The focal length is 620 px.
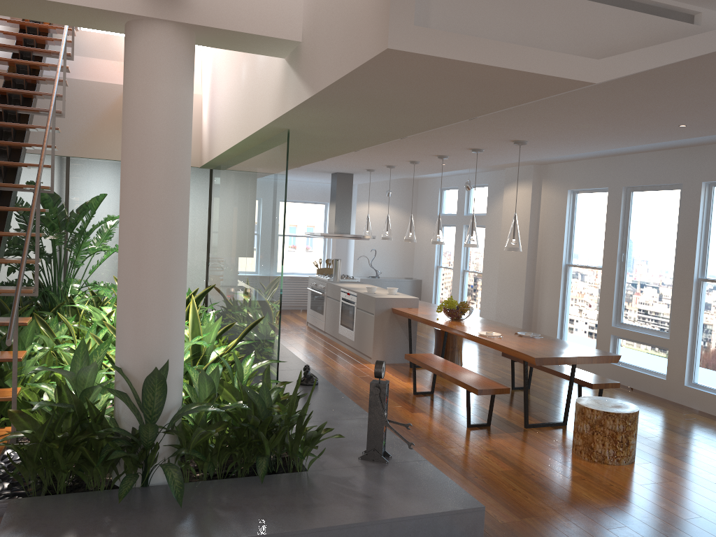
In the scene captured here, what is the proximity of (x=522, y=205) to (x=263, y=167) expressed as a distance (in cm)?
544

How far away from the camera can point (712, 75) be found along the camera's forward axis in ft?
10.2

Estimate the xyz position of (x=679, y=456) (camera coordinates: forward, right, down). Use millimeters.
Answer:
(4917, 2548, 1489)

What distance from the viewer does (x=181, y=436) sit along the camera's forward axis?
9.84 feet

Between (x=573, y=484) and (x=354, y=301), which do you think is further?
(x=354, y=301)

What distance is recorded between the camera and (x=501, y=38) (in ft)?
7.78

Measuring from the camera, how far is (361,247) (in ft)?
39.9

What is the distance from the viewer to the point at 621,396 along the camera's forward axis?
22.2ft

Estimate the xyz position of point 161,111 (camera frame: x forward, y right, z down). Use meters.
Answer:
(2.90, -0.92, -0.73)

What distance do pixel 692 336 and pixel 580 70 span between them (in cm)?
513

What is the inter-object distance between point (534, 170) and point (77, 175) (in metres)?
5.95

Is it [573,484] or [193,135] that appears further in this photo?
[193,135]

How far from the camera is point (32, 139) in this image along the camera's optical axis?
21.3ft

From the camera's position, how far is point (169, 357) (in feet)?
9.92

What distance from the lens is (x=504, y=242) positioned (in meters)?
9.42

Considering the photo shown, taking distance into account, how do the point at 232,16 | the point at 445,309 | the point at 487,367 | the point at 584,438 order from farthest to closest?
the point at 487,367 → the point at 445,309 → the point at 584,438 → the point at 232,16

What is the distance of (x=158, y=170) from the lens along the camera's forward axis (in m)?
2.92

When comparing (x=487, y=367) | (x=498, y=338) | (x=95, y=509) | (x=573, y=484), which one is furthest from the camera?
(x=487, y=367)

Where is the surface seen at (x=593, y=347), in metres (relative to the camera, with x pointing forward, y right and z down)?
(7.88, 2.99, 1.00)

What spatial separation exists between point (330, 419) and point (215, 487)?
4.13 feet

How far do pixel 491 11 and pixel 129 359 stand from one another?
7.29ft

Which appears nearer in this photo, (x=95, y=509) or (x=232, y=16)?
(x=95, y=509)

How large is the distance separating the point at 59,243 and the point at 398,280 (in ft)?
24.3
